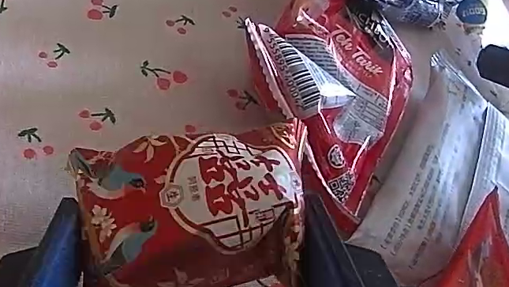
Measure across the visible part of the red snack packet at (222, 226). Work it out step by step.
Real size ~ 4.9 cm
Edges: (85, 241), (303, 218)
Size in pixels = sqrt((303 - 85)**2 + (241 - 218)**2) = 219 px
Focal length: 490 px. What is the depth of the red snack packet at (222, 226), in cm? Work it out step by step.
Depth = focal length * real size / size in pixels = 490 * 4.9 / 219 = 11.0 cm
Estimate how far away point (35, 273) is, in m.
0.085
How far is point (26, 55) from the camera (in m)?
0.175
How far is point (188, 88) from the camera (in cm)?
18.7
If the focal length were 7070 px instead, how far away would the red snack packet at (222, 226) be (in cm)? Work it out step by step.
Depth = focal length * real size / size in pixels = 7070 * 4.9 / 219 = 158.2 cm
